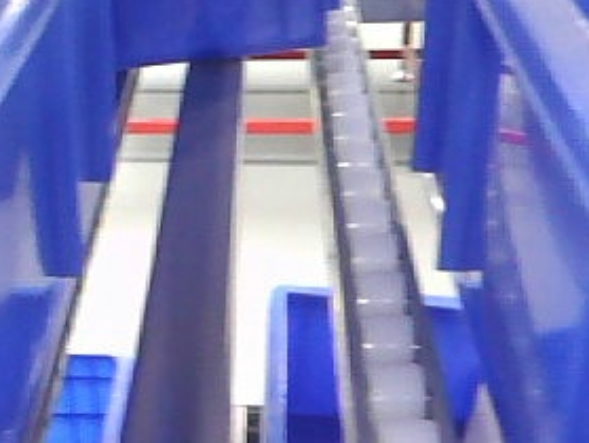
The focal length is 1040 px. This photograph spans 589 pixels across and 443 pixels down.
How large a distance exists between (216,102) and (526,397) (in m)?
0.367

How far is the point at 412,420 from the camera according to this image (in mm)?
451

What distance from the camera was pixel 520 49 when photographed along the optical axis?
1.006 feet

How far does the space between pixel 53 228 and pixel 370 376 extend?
0.518 ft

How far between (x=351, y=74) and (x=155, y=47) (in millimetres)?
152

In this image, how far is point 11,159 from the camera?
36.2cm

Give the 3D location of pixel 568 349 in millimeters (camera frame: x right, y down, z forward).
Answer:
(71, 34, 286)

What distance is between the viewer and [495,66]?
406 millimetres

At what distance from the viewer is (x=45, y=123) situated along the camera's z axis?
1.361 ft

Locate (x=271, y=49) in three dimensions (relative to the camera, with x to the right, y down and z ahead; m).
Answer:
(-0.016, -0.115, 0.707)

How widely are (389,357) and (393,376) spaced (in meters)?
0.015

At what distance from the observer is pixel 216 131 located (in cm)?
61.6

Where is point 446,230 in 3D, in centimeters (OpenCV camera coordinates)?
(6.4, 0.4, 45.9)

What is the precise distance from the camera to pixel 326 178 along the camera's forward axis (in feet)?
2.077

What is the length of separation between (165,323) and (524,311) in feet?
0.526

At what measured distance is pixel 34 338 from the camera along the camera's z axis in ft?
1.341

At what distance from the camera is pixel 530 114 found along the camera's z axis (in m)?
0.338
